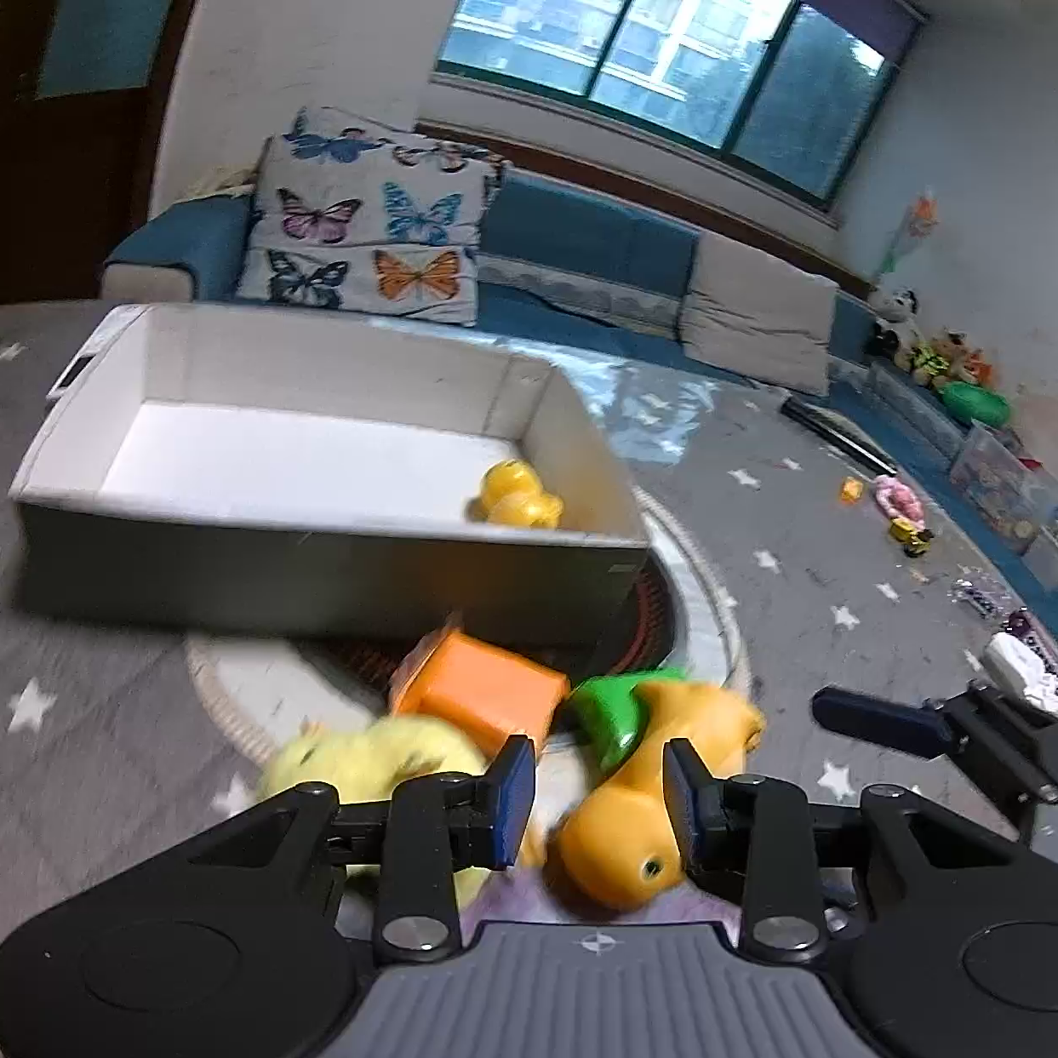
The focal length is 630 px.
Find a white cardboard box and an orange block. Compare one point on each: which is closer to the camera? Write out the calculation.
White cardboard box: at (254, 470), depth: about 32.4 cm
Orange block: at (476, 685), depth: about 26.0 cm
Compare the depths: 26.0 < 32.4
Answer: orange block
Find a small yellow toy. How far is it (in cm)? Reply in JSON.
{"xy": [618, 847], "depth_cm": 20.5}
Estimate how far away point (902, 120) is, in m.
2.178
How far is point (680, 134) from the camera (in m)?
2.271
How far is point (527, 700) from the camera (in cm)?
26.4
